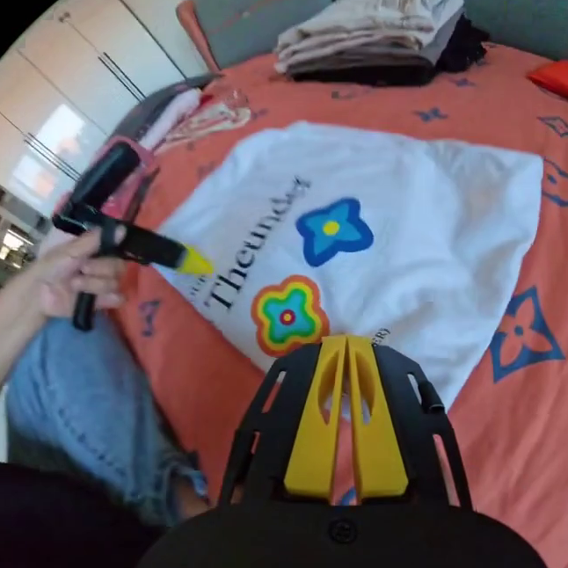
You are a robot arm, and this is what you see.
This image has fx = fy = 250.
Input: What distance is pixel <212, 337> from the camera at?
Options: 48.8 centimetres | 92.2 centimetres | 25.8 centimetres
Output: 25.8 centimetres
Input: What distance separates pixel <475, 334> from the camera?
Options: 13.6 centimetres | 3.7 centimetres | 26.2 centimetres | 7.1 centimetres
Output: 13.6 centimetres
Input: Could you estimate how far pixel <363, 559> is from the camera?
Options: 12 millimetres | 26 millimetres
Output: 26 millimetres
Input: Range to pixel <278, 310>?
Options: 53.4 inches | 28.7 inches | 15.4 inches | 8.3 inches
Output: 8.3 inches
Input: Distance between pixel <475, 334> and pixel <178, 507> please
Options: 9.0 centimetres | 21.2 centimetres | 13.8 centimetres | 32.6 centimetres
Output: 32.6 centimetres
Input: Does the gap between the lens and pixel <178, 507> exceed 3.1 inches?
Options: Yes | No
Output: Yes
